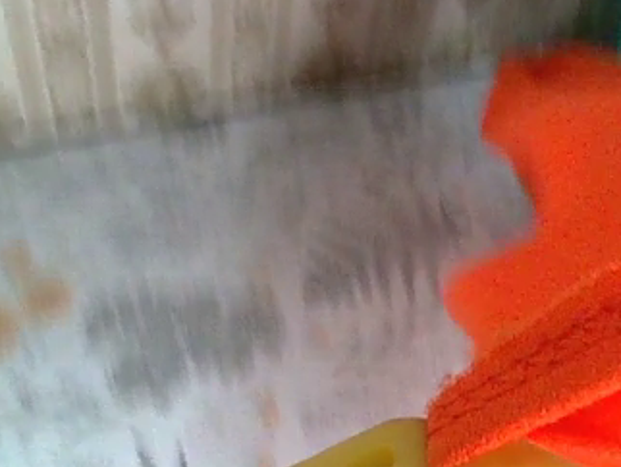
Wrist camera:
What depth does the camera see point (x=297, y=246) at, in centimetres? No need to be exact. ~58 cm.
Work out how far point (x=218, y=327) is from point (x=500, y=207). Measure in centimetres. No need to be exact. ~26 cm.
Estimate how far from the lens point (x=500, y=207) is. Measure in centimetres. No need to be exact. ~63 cm.
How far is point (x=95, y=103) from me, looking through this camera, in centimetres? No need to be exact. ~62 cm.
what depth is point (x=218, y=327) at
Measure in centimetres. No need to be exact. ~53 cm.
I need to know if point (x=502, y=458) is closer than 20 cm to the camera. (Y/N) Y.
